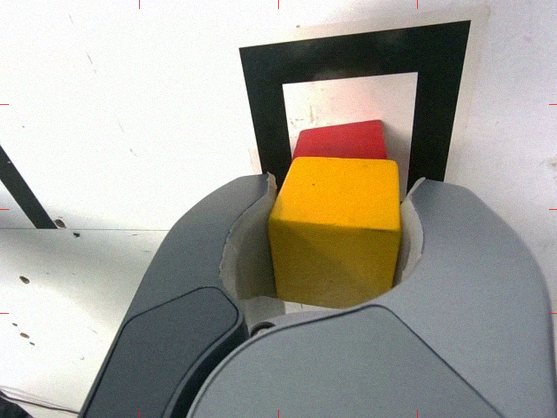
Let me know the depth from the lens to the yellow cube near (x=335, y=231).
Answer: roughly 10.0 cm
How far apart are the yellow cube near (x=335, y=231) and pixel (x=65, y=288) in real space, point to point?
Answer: roughly 29.9 cm
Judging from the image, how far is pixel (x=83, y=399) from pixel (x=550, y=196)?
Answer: roughly 57.5 cm
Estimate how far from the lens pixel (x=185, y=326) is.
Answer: roughly 6.7 cm
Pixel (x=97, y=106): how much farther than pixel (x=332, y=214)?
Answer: roughly 8.4 cm
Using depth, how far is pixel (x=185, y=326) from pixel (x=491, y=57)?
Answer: roughly 15.6 cm
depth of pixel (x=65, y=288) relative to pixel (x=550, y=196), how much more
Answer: roughly 13.4 cm
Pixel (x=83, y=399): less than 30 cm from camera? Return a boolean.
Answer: false
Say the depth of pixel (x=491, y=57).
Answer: roughly 14.0 cm
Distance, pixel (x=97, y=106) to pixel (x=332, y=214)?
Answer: roughly 15.4 cm
